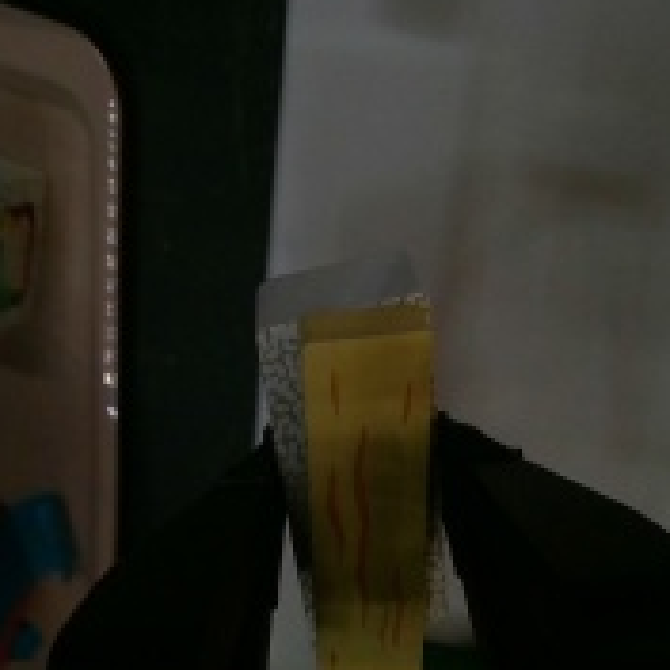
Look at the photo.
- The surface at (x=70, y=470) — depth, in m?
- 0.232m from the camera.
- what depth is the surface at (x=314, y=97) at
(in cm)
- 20.6cm from the camera.
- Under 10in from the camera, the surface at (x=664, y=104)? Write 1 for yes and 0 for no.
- 1
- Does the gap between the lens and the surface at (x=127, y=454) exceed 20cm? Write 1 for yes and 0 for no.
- 1
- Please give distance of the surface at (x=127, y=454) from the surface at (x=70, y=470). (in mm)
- Straight line: 21mm.
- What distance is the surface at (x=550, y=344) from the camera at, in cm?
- 22.3cm.
